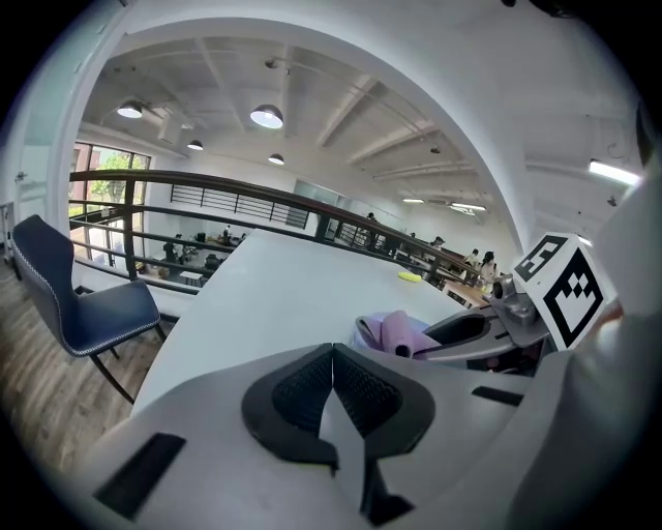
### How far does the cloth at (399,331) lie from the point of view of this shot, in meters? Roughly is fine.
0.13 meters or so.

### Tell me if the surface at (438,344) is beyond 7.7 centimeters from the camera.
yes

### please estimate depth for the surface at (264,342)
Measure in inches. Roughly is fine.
Somewhere near 7 inches.

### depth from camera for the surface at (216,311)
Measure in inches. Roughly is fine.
8 inches or so.

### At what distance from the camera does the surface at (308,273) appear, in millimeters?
Somewhere near 451 millimeters.

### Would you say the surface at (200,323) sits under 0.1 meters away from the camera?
no

